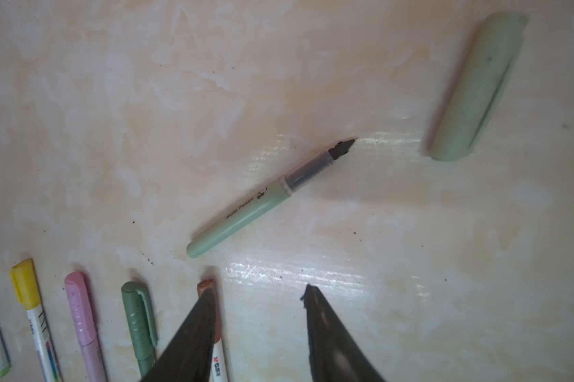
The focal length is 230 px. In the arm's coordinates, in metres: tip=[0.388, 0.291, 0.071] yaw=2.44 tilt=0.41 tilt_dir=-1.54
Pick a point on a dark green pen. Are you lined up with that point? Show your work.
Dark green pen: at (138, 325)
Where the gripper would land: (280, 241)
Gap right in the picture ≈ -0.106 m
Gap up in the picture ≈ -0.073 m
Picture right, in the arm's axes = (cos(yaw), sin(yaw)) = (cos(2.44), sin(2.44)) = (-0.764, 0.645)
Picture up, in the arm's axes = (-sin(yaw), cos(yaw)) = (-0.645, -0.764)
Move = gap right × picture right + gap up × picture up = -0.106 × (-0.764, 0.645) + (-0.073) × (-0.645, -0.764) = (0.128, -0.013) m
New position = tip + move = (0.388, 0.291) + (0.128, -0.013) = (0.516, 0.278) m
Length of the move = √(0.128² + (-0.013)²) = 0.129 m
Lined up (within 0.02 m)? 0.129 ≥ 0.02, so no
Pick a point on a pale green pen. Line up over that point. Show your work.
Pale green pen: at (248, 212)
Where the gripper would land: (280, 241)
Gap right in the picture ≈ -0.018 m
Gap up in the picture ≈ 0.020 m
Picture right, in the arm's axes = (cos(yaw), sin(yaw)) = (cos(2.44), sin(2.44)) = (-0.764, 0.645)
Picture up, in the arm's axes = (-sin(yaw), cos(yaw)) = (-0.645, -0.764)
Move = gap right × picture right + gap up × picture up = -0.018 × (-0.764, 0.645) + 0.020 × (-0.645, -0.764) = (0.001, -0.027) m
New position = tip + move = (0.388, 0.291) + (0.001, -0.027) = (0.389, 0.264) m
Length of the move = √(0.001² + (-0.027)²) = 0.027 m
Already lined up (within 0.02 m)? 0.027 ≥ 0.02, so no
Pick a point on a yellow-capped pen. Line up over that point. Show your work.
Yellow-capped pen: at (35, 318)
Where the gripper would land: (280, 241)
Gap right in the picture ≈ -0.225 m
Gap up in the picture ≈ -0.096 m
Picture right, in the arm's axes = (cos(yaw), sin(yaw)) = (cos(2.44), sin(2.44)) = (-0.764, 0.645)
Picture up, in the arm's axes = (-sin(yaw), cos(yaw)) = (-0.645, -0.764)
Move = gap right × picture right + gap up × picture up = -0.225 × (-0.764, 0.645) + (-0.096) × (-0.645, -0.764) = (0.234, -0.072) m
New position = tip + move = (0.388, 0.291) + (0.234, -0.072) = (0.622, 0.219) m
Length of the move = √(0.234² + (-0.072)²) = 0.245 m
Already lined up (within 0.02 m)? 0.245 ≥ 0.02, so no
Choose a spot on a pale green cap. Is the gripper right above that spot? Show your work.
Pale green cap: at (477, 88)
Where the gripper would land: (280, 241)
Gap right in the picture ≈ 0.086 m
Gap up in the picture ≈ 0.082 m
Picture right, in the arm's axes = (cos(yaw), sin(yaw)) = (cos(2.44), sin(2.44)) = (-0.764, 0.645)
Picture up, in the arm's axes = (-sin(yaw), cos(yaw)) = (-0.645, -0.764)
Move = gap right × picture right + gap up × picture up = 0.086 × (-0.764, 0.645) + 0.082 × (-0.645, -0.764) = (-0.119, -0.007) m
New position = tip + move = (0.388, 0.291) + (-0.119, -0.007) = (0.269, 0.284) m
Length of the move = √((-0.119)² + (-0.007)²) = 0.119 m
Lined up (within 0.02 m)? 0.119 ≥ 0.02, so no
